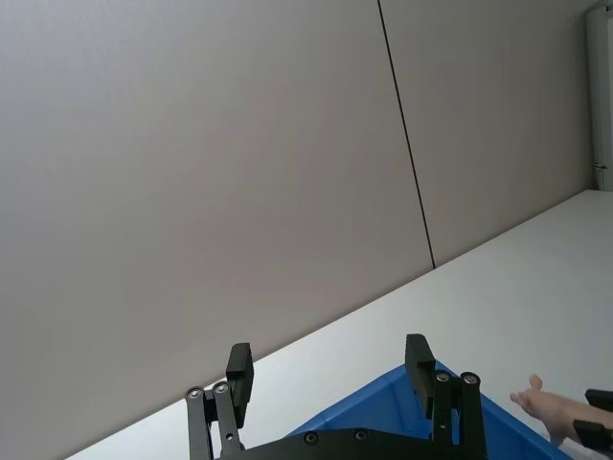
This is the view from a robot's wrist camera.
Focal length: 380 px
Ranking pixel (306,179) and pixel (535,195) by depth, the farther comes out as pixel (535,195).
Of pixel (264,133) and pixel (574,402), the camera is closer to pixel (574,402).
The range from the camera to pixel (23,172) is 42.5 cm.
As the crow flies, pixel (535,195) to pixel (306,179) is 49.3 cm.
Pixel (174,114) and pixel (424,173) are 40.4 cm apart.
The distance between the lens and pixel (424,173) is 63.8 cm.
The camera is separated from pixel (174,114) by 47.7 cm.
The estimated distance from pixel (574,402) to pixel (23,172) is 57.7 cm.
